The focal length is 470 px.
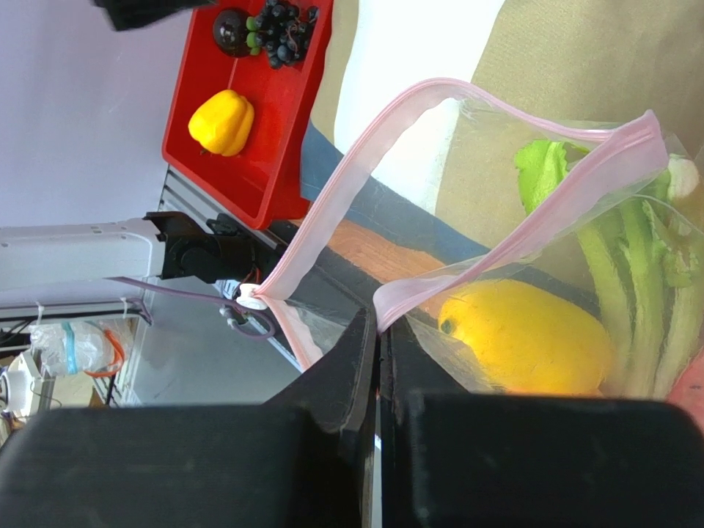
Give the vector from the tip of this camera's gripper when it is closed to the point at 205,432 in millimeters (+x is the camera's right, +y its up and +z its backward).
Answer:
(-18, 5, 116)

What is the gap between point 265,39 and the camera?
619mm

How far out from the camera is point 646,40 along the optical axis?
237 mm

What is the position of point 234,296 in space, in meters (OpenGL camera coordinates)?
(-0.180, -0.050, -0.739)

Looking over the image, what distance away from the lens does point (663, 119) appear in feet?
0.83

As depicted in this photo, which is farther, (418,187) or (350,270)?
(350,270)

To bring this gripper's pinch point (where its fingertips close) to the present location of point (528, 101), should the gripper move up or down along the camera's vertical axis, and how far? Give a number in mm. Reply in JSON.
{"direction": "up", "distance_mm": 111}

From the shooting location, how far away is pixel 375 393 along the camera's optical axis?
0.09 metres

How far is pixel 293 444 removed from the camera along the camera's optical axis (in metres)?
0.04

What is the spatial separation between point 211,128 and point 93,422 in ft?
2.27

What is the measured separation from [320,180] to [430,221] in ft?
0.67

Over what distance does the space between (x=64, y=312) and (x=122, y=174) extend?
27.0 cm

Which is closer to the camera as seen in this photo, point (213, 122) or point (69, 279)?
point (69, 279)

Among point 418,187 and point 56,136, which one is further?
point 56,136

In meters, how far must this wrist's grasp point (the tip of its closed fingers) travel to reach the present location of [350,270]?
0.42

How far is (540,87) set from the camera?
26.2 centimetres

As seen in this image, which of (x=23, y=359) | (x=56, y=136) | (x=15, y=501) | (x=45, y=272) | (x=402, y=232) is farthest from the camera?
(x=23, y=359)

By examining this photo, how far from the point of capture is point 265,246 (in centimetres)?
67.8

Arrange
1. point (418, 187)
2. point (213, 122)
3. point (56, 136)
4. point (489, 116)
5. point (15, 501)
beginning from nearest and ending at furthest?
point (15, 501) → point (489, 116) → point (418, 187) → point (213, 122) → point (56, 136)

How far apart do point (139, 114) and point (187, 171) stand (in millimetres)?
202

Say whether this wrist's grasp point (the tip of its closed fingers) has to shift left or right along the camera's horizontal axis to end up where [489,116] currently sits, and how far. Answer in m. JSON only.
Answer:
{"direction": "right", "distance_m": 0.076}

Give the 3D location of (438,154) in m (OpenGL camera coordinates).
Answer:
(0.059, 0.074, -0.315)

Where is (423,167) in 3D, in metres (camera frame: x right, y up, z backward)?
(0.051, 0.068, -0.329)

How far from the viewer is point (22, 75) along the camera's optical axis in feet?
2.23

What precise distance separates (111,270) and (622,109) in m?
0.53

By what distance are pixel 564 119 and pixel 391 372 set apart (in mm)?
226

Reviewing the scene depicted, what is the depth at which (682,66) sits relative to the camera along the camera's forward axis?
241 mm
